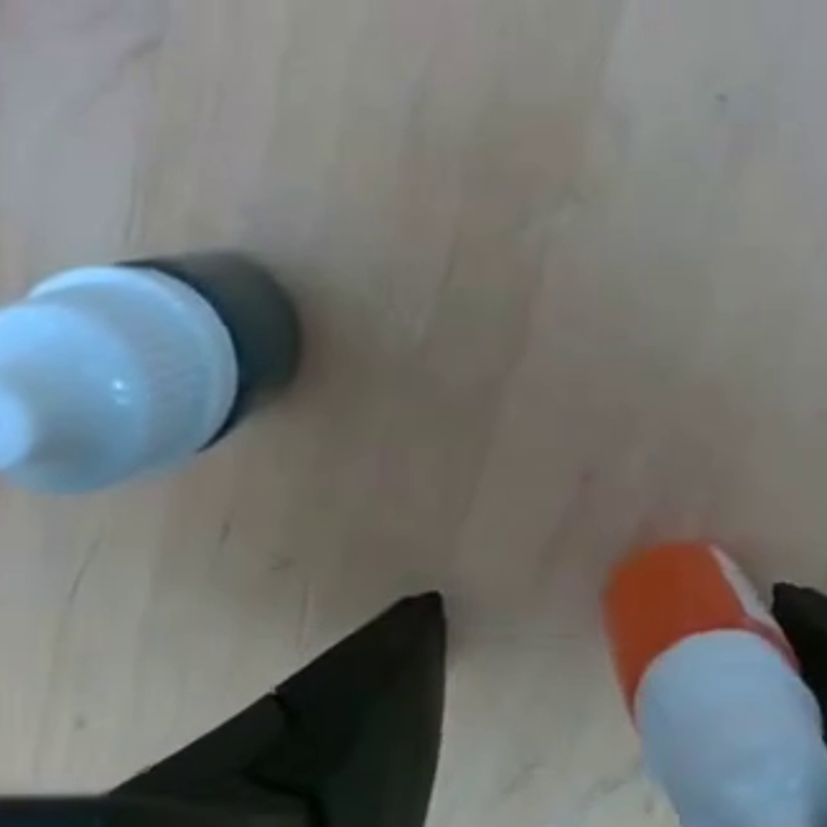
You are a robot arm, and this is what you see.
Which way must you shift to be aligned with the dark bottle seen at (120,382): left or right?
left

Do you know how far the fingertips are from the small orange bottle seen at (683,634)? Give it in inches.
1.2 in

